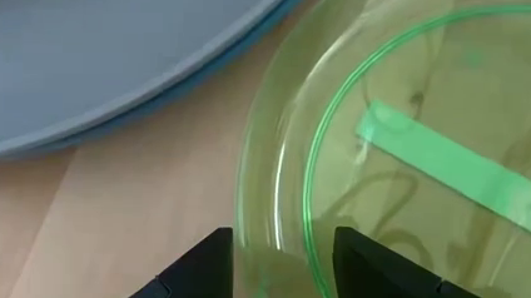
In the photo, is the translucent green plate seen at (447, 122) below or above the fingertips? Above.
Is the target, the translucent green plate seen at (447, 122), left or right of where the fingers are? Right.
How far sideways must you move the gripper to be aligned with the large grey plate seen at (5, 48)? Left: 8.4 cm.
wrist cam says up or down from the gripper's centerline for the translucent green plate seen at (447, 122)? Up.
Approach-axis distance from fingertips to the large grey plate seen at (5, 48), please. 3.4 cm.
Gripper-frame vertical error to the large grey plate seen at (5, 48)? Up: 5.2 cm.
